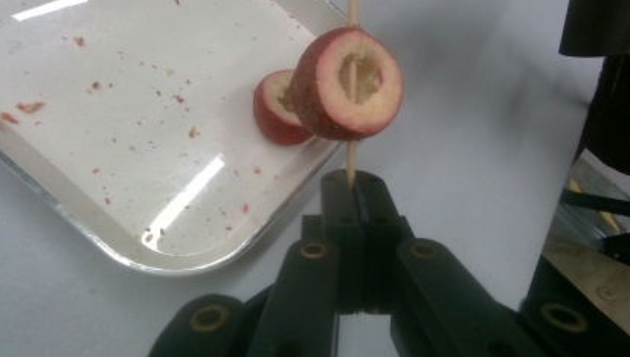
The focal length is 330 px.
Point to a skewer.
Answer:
(350, 157)

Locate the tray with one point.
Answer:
(86, 215)

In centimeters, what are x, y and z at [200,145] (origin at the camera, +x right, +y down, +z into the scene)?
(-4.6, -1.3, 13.4)

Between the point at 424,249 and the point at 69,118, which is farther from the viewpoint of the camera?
the point at 69,118

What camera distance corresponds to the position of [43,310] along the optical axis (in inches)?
3.91

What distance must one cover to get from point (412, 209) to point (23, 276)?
14.9 cm

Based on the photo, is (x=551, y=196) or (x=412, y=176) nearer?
(x=412, y=176)

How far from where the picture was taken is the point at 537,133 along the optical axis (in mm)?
221

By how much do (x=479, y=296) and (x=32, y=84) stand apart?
0.16 m

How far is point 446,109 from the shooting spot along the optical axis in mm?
198

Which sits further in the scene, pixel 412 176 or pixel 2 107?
pixel 412 176

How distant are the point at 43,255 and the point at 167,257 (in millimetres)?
36

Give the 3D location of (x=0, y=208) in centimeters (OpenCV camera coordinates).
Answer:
(-10.0, 0.9, 10.6)

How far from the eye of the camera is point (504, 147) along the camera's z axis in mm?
203

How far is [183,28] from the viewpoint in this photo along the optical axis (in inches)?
6.06

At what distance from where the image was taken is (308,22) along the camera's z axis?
7.06 inches

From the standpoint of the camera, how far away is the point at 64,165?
0.11m

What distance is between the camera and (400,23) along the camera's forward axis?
217 millimetres

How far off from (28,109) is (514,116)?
0.26 meters
